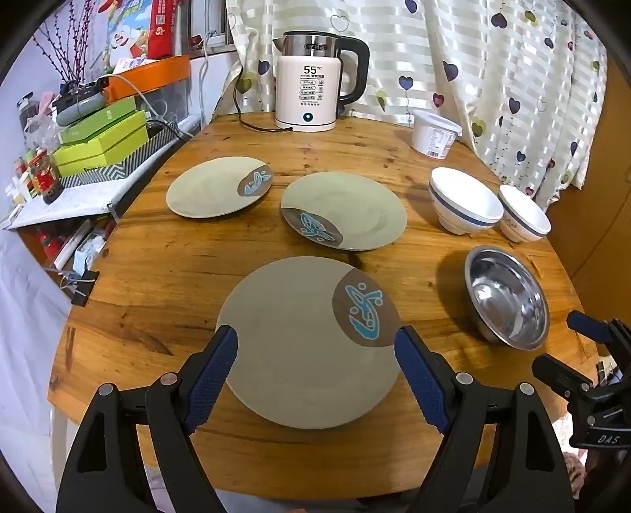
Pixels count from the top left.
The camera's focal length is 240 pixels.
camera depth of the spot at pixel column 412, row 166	41 centimetres
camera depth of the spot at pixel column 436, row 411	6 centimetres
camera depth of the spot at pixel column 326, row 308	21 centimetres
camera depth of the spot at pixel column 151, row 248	24 centimetres
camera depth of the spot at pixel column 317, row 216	28 centimetres
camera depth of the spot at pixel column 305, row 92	41 centimetres
